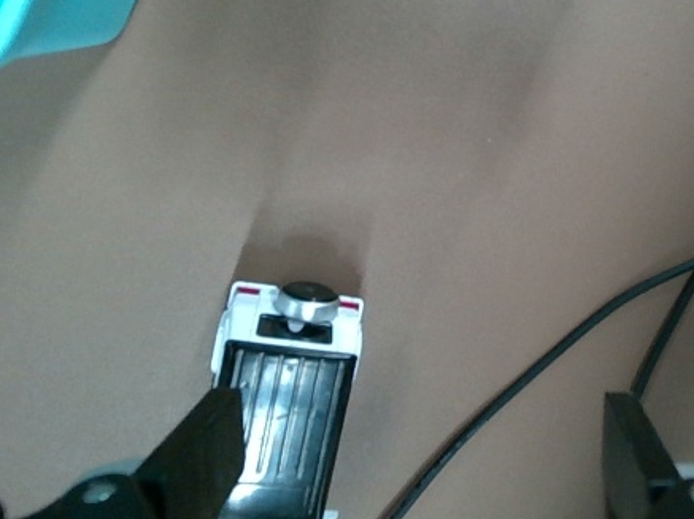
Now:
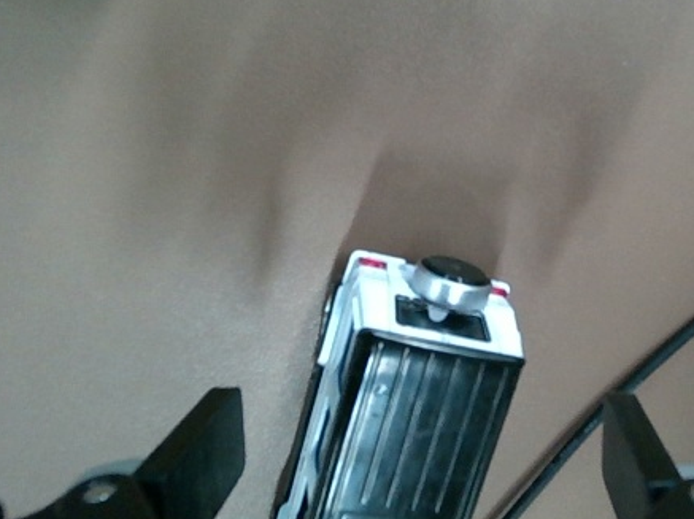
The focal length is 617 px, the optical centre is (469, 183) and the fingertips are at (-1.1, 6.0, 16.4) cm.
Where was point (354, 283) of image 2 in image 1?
[231, 306]
